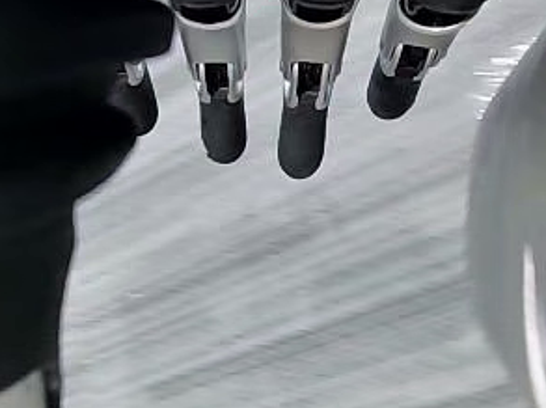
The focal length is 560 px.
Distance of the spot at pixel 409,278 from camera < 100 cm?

yes

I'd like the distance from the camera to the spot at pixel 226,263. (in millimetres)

approximately 673 mm

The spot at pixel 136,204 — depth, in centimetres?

approximately 74 cm

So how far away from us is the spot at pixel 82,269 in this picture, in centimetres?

approximately 77 cm

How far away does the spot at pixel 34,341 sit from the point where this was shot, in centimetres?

approximately 6 cm

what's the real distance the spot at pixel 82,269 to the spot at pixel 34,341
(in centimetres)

approximately 75 cm

